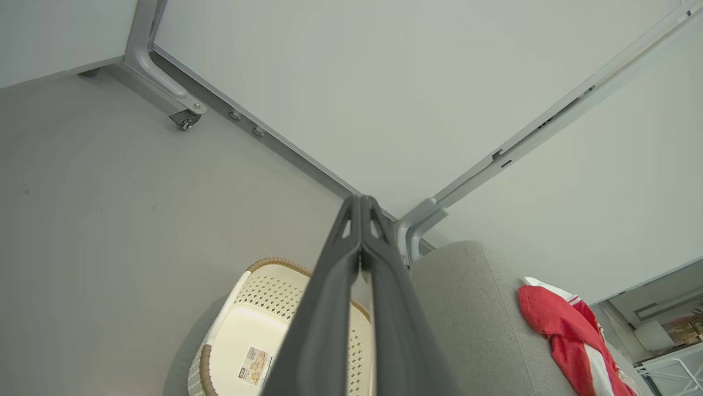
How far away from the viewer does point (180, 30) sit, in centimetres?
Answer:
Somewhere near 68.2 cm.
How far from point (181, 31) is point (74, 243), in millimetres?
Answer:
Somewhere around 568 mm.
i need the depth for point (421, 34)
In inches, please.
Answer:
The camera is 25.5 in from point (421, 34).
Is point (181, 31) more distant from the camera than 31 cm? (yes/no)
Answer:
Yes.
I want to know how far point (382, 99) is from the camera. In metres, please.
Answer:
Around 0.748 m.
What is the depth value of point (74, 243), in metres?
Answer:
Roughly 0.418 m.
